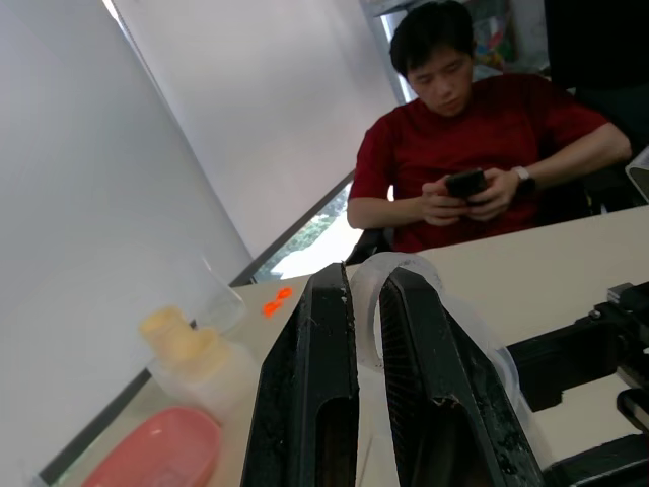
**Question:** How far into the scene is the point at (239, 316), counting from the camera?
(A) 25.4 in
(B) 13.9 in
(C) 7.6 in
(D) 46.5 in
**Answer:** (A) 25.4 in

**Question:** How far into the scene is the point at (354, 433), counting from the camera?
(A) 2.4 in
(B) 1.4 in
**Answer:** (A) 2.4 in

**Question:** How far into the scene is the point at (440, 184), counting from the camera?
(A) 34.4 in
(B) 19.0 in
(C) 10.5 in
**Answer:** (A) 34.4 in

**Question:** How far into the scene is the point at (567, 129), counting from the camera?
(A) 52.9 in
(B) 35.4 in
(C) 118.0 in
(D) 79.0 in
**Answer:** (B) 35.4 in

